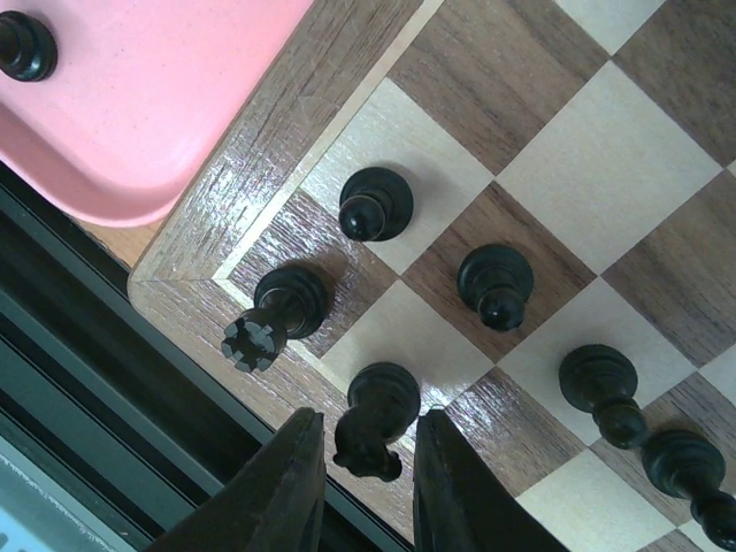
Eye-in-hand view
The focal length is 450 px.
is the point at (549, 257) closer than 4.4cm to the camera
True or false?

false

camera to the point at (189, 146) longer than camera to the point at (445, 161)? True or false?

true

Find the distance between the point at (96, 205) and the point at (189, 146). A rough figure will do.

3cm

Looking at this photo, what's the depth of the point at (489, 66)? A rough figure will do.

9cm

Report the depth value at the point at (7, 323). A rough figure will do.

16cm

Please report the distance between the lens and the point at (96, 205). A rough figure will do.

13cm

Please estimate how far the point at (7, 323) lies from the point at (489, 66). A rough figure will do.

18cm

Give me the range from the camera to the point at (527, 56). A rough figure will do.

9cm

